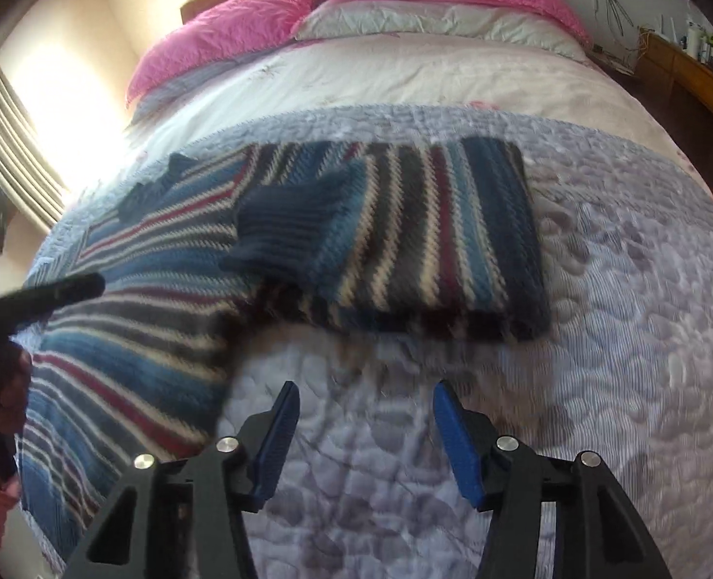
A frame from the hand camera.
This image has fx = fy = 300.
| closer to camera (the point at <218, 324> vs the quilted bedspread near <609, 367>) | the quilted bedspread near <609, 367> |
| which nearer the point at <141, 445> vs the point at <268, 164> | the point at <141, 445> |
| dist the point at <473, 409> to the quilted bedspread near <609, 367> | 3.9 inches |
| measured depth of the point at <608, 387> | 5.1 inches |
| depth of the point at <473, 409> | 6.0 inches |
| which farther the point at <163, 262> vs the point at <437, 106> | the point at <437, 106> |
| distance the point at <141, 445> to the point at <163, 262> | 7.1 inches |
